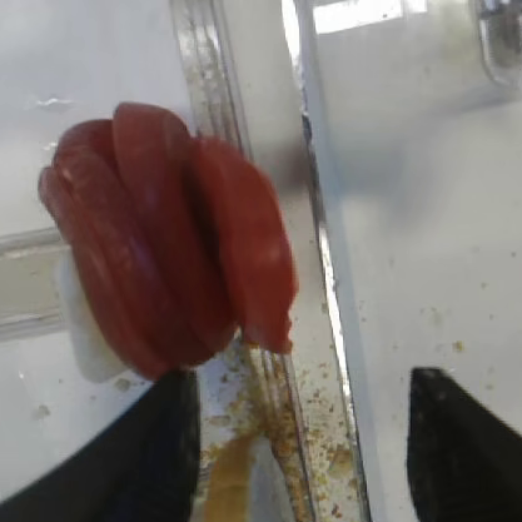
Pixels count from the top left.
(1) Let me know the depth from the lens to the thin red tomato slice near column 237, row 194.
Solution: 147 millimetres
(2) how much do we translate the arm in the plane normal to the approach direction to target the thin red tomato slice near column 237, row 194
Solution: 16 millimetres left / 34 millimetres up
